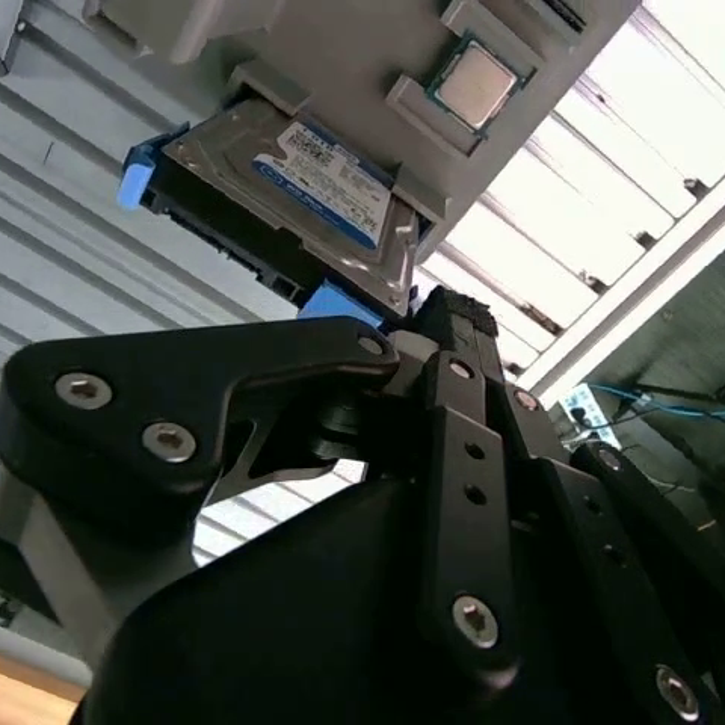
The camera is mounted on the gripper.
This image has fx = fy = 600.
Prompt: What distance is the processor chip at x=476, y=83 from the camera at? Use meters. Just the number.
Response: 0.305

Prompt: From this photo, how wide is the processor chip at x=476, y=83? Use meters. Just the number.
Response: 0.034

